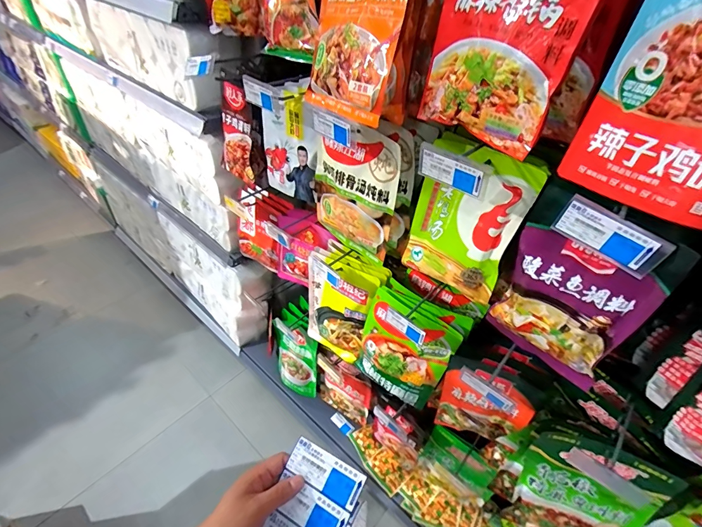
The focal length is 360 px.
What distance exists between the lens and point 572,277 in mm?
496

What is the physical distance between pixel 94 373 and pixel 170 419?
544 mm

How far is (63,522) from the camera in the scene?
110.1cm

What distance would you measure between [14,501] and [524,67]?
166.5cm

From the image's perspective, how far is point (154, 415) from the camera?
1315 mm

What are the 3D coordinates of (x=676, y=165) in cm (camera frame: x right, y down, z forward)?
(30.8, -9.3, 34.3)

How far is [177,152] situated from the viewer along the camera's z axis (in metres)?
1.08

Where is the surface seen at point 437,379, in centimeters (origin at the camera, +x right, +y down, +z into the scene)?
(18.6, 24.8, 77.8)

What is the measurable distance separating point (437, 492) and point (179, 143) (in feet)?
4.17

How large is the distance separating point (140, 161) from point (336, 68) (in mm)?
950

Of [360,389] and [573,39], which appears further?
[360,389]

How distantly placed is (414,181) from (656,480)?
2.010ft

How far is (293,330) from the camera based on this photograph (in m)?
1.14

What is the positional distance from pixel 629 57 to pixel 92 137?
1736 mm

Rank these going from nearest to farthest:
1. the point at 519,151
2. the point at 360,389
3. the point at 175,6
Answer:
the point at 519,151 → the point at 175,6 → the point at 360,389

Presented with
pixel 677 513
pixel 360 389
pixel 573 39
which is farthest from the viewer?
pixel 360 389

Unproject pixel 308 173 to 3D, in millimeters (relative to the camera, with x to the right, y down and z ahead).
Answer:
(-92, -197, 793)

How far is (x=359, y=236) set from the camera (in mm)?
740

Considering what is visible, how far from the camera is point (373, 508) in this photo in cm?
122.1

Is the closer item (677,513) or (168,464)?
(677,513)

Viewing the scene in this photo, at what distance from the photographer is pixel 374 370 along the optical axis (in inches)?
33.79

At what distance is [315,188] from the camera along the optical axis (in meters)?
0.80

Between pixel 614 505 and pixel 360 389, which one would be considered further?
pixel 360 389
